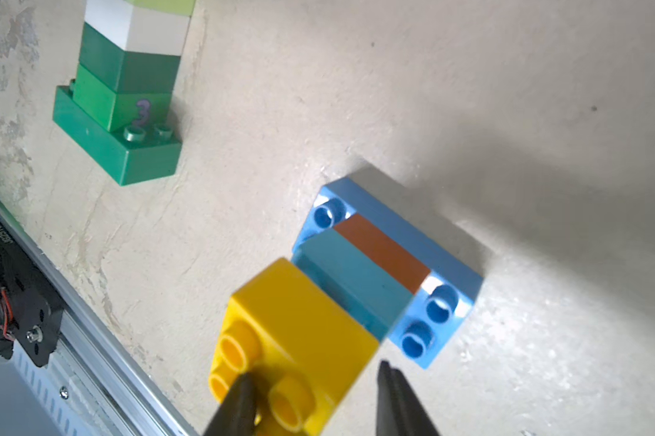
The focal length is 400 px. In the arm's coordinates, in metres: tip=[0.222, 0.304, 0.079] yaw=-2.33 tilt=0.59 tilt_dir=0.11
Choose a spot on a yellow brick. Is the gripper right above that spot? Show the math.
Yellow brick: pixel (292, 337)
Going straight down, the gripper lands at: (321, 402)
Offset right in the image ≈ -0.002 m
Offset up in the image ≈ 0.018 m
Image right, in the arm's axes = (cos(yaw), sin(yaw)) = (cos(-2.33), sin(-2.33)) = (-0.688, -0.725)
Image up, in the arm's axes = (-sin(yaw), cos(yaw)) = (0.725, -0.688)
Move = offset right * image right + offset up * image up = -0.002 * (-0.688, -0.725) + 0.018 * (0.725, -0.688) = (0.014, -0.011) m
Goal = tip + move = (0.222, 0.304) + (0.014, -0.011) = (0.236, 0.293) m
Length of the move = sqrt(0.014^2 + (-0.011)^2) = 0.018 m
Lined up (within 0.02 m)? 0.018 < 0.02, so yes
